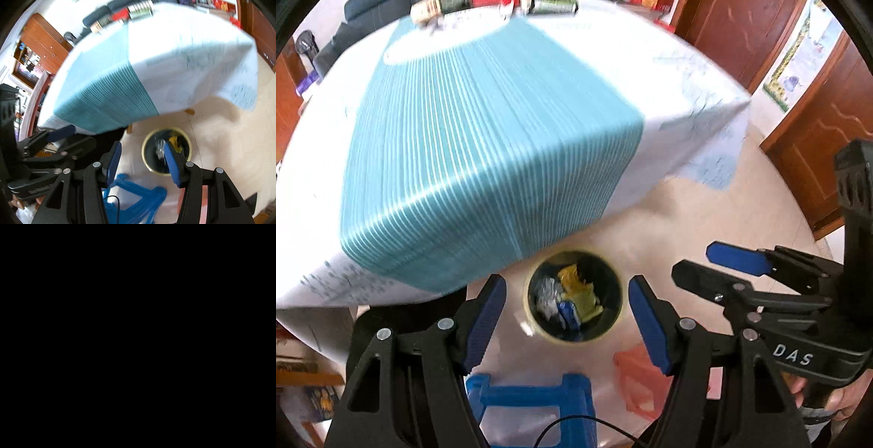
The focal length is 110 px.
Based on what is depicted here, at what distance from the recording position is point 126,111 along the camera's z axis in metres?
0.268

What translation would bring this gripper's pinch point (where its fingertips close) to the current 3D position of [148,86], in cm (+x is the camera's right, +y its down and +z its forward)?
(1.0, -9.7, 6.5)

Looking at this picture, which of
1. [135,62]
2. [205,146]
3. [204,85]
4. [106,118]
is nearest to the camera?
[135,62]

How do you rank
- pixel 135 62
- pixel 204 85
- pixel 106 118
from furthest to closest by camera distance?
pixel 106 118 → pixel 204 85 → pixel 135 62

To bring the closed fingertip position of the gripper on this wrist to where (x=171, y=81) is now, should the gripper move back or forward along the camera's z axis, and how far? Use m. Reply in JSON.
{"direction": "forward", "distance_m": 0.058}

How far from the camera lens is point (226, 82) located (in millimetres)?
198

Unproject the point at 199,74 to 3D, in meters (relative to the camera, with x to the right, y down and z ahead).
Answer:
(0.111, -0.086, 0.173)

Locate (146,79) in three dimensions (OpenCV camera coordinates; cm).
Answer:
(0.6, -6.9, 17.9)

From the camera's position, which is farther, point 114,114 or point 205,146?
point 205,146

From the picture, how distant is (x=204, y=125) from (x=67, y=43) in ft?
11.221

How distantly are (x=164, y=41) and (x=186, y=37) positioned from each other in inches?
1.66

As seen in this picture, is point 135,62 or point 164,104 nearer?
point 135,62

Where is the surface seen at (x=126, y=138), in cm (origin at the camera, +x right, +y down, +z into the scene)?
(-14.6, 18.5, 98.4)

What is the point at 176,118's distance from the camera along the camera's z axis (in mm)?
884

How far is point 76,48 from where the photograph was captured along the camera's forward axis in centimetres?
49.0

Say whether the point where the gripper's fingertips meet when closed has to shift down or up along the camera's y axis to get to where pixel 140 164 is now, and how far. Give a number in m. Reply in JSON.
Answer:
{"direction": "down", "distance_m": 0.355}

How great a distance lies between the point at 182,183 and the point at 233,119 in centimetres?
97.6

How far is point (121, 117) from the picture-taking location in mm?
294

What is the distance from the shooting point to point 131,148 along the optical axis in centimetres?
93.3

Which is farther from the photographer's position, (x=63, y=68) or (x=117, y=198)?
(x=117, y=198)

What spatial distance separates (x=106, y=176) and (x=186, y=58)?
0.610 feet

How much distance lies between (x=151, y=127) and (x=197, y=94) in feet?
2.354

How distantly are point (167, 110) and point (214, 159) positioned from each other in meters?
0.703

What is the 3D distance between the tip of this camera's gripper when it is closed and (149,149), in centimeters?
54.0

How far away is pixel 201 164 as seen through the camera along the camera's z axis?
673mm

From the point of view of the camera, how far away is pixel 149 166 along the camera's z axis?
54.4 cm

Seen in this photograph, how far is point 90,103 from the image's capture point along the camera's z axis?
221 mm
